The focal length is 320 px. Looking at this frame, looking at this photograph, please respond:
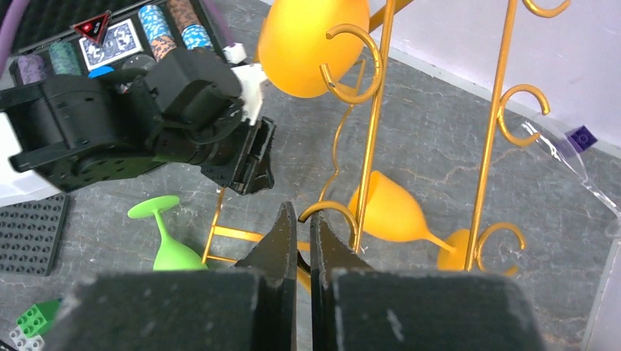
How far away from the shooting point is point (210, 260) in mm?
498

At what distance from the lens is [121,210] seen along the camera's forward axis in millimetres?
517

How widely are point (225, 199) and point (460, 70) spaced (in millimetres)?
466

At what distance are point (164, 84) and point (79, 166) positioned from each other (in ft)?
0.29

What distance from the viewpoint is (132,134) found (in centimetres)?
25.3

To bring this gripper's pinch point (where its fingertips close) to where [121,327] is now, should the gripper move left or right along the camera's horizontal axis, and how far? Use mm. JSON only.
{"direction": "left", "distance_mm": 17}

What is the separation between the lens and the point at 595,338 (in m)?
0.47

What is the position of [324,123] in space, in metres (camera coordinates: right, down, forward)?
(0.027, -0.090, 0.544)

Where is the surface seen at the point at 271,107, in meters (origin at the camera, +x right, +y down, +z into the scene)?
(-0.065, -0.121, 0.551)

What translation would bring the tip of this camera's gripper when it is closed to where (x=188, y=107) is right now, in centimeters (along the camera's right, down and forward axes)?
(-9.8, -7.4, 11.1)

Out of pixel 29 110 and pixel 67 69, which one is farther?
pixel 67 69

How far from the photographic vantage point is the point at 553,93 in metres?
0.51

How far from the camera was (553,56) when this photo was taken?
1.474 ft

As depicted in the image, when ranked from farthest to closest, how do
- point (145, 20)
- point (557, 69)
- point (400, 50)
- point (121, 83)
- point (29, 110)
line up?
point (400, 50)
point (145, 20)
point (557, 69)
point (121, 83)
point (29, 110)

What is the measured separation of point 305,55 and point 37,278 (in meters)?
0.56

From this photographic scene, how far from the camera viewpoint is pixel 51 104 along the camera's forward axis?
220mm

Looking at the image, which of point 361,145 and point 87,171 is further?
point 361,145

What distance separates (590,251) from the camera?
49.8 cm

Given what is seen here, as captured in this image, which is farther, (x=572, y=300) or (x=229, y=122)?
(x=572, y=300)

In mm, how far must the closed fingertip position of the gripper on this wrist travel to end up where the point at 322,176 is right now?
378

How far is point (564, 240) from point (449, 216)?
185mm

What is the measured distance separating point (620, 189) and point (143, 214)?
764 millimetres

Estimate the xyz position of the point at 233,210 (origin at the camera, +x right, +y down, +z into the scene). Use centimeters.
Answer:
(-12.3, 5.5, 51.6)

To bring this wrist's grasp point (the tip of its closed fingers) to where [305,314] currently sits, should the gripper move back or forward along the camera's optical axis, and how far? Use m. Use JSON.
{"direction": "back", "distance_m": 0.071}

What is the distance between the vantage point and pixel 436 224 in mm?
508

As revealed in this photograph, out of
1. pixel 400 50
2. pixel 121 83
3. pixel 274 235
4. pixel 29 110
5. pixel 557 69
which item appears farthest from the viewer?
pixel 400 50

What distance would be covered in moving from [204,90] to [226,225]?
0.982ft
